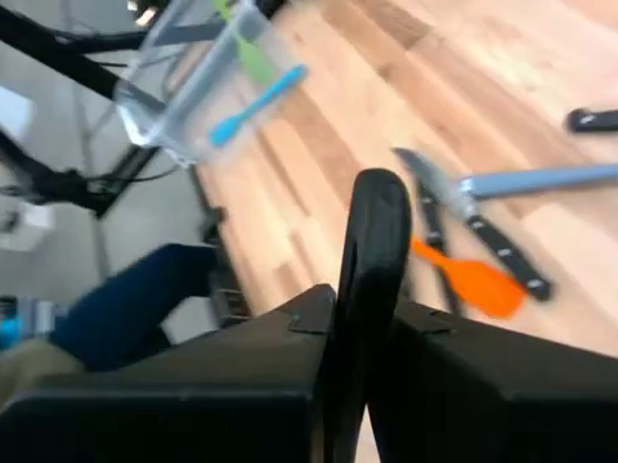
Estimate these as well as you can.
How far back from the lens is the surface at x=480, y=23? [m] Digits only.
=> 0.479
Less than 0.7 m from the camera: is that where the surface at x=536, y=255 is? Write 1 for yes and 0 for no.
=> 1
The surface at x=206, y=207 from the surface at x=76, y=43, distance? [m] Digits only.
=> 0.318
